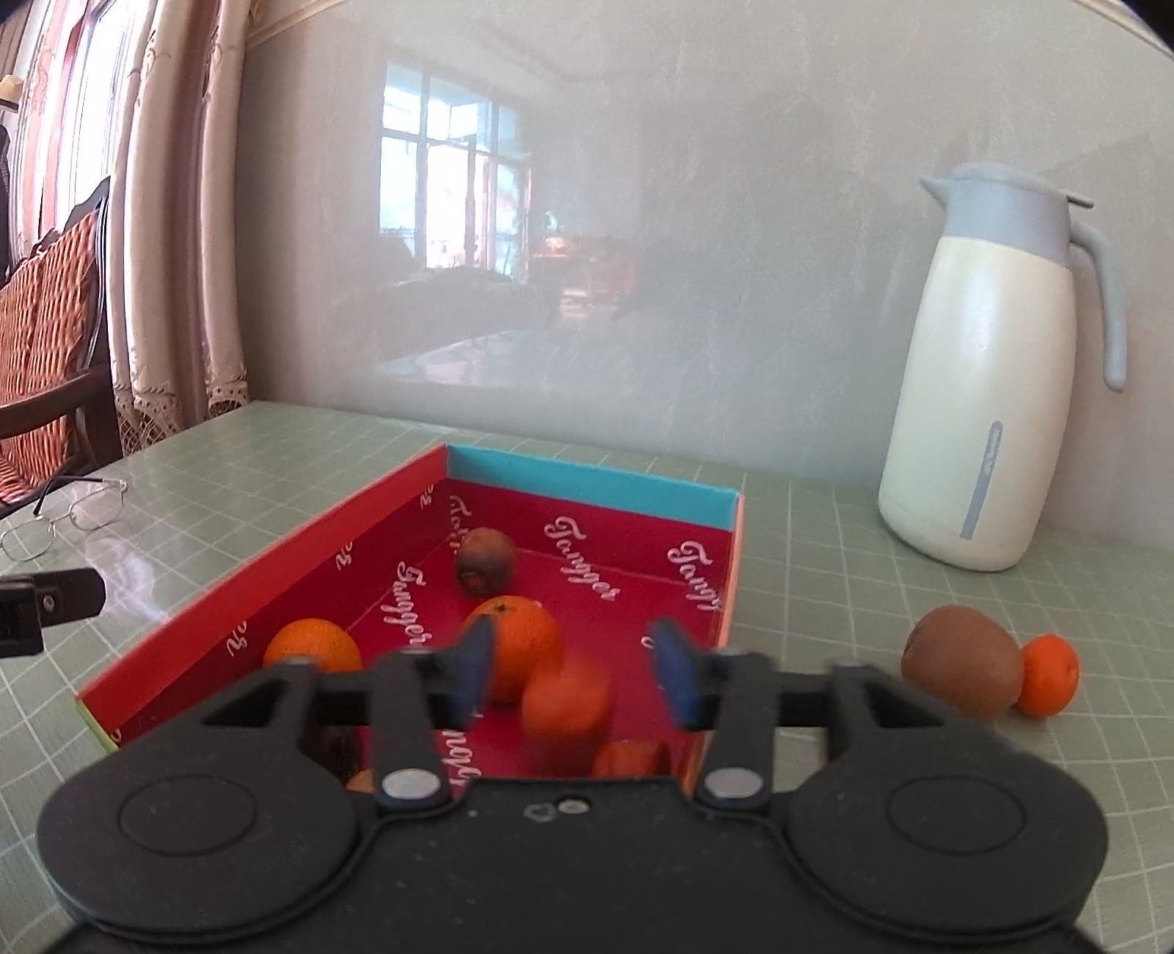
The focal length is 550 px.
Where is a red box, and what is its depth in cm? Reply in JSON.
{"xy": [617, 551], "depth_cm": 28.7}
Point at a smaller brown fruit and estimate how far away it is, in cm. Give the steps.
Pixel: (486, 555)
Edge pixels: (474, 595), (496, 530)
Size in the image = sqrt((496 - 474)**2 + (595 - 530)**2) = 69 px
Physical size ~ 3.3 cm
Depth = focal length * physical size / size in the image = 550 * 3.3 / 69 = 26.3 cm
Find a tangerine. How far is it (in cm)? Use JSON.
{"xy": [323, 641], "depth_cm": 17.6}
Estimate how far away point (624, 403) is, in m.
0.486
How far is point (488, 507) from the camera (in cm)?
30.5
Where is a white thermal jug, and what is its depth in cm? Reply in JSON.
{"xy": [980, 422], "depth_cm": 26.0}
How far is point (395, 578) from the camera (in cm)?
27.0
